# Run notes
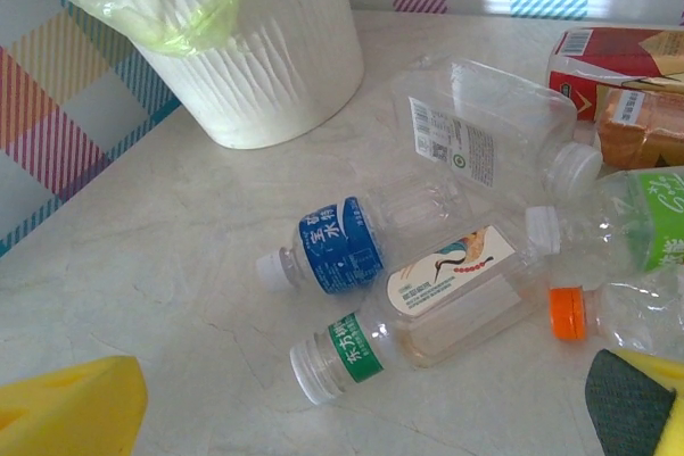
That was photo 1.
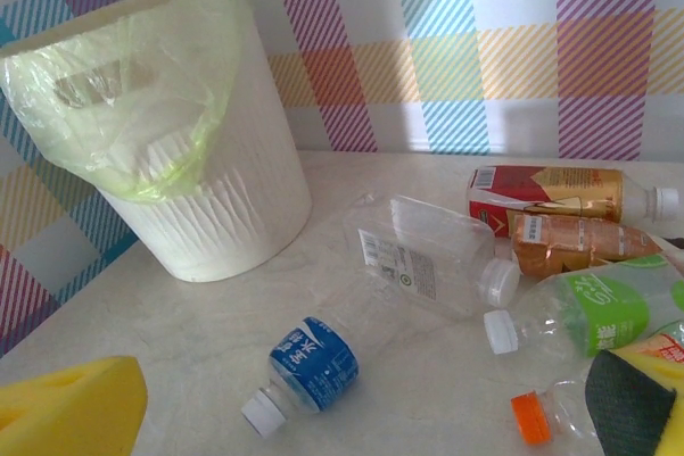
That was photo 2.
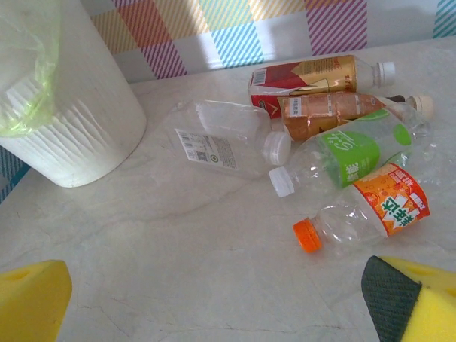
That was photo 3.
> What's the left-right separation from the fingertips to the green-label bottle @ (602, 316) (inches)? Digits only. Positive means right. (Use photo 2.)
+6.6
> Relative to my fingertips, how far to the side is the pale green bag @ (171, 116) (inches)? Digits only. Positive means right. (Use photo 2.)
-6.6
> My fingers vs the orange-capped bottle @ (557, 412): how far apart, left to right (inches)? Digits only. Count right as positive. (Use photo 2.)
+5.0
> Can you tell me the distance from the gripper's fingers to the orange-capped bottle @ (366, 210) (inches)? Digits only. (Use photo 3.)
8.3
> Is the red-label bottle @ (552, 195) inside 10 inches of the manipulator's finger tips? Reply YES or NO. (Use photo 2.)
NO
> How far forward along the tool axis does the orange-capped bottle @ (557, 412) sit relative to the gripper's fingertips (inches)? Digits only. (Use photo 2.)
5.2
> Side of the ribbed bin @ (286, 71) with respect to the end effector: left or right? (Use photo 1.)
left
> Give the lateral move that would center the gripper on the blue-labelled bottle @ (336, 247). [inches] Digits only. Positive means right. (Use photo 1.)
-0.7
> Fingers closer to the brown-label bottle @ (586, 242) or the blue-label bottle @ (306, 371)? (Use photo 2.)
blue-label bottle
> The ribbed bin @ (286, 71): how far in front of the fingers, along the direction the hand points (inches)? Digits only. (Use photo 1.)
15.3
